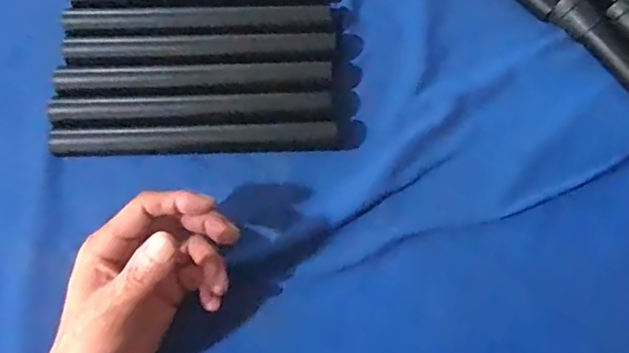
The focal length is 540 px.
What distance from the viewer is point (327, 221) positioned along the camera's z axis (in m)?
0.422

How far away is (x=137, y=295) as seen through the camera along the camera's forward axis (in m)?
0.335

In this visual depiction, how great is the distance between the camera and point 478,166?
0.423 metres

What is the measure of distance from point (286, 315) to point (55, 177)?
8.38 inches

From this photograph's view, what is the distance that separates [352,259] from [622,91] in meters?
0.261

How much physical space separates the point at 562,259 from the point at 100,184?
37.2 centimetres

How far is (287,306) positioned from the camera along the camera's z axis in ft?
1.383

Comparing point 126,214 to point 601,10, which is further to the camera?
point 601,10

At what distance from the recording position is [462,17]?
0.441 metres

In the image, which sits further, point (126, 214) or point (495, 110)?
point (495, 110)

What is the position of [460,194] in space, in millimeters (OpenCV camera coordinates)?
(116, 13, 420)

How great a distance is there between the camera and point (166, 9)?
17.95 inches

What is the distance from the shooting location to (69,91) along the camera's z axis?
0.437 metres

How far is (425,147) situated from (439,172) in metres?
0.022

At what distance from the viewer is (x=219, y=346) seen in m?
0.415

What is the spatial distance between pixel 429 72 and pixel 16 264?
353mm

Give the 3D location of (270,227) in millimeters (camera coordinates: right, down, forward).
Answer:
(-33, 38, 429)

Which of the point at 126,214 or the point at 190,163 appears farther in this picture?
the point at 190,163

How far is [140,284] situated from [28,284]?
145 mm

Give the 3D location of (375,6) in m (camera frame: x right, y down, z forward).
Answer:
(0.054, -0.150, 0.454)

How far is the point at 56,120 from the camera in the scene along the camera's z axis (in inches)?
17.16
